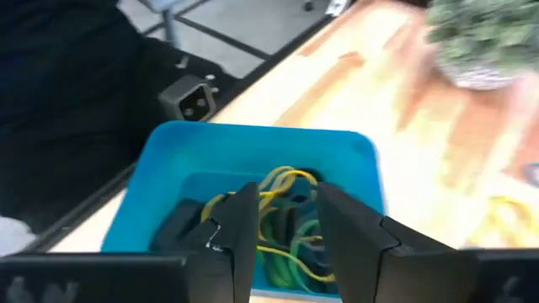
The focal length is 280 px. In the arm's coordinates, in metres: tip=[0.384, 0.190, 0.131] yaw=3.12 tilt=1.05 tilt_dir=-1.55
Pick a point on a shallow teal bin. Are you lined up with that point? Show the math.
Shallow teal bin: at (203, 158)
Spot straight below the gripper: (295, 278)
Gap right in the picture ≈ -0.082 m
Gap up in the picture ≈ 0.110 m
Picture right, in the arm's axes = (cos(yaw), sin(yaw)) = (cos(3.12), sin(3.12)) = (-1.000, 0.022)
Picture up, in the arm's axes = (-sin(yaw), cos(yaw)) = (-0.022, -1.000)
Move = gap right * picture right + gap up * picture up = -0.082 * (-1.000, 0.022) + 0.110 * (-0.022, -1.000) = (0.080, -0.112) m
Target = tip + move = (0.384, 0.190) + (0.080, -0.112) = (0.464, 0.078) m
Length of the move = sqrt(0.080^2 + (-0.112)^2) = 0.138 m
Lined up (within 0.02 m)? 0.138 >= 0.02, so no
